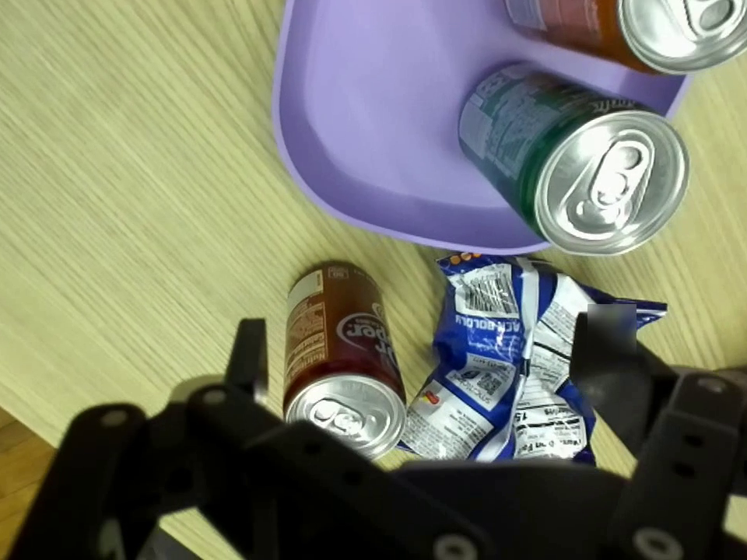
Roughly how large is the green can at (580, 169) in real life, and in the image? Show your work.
Real span ≈ 10.2 cm
Edges: (459, 125), (679, 205)
Span in the image = √((679 − 459)² + (205 − 125)²) = 234 px
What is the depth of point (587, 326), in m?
0.15
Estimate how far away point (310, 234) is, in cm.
32.4
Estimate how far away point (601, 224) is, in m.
0.20
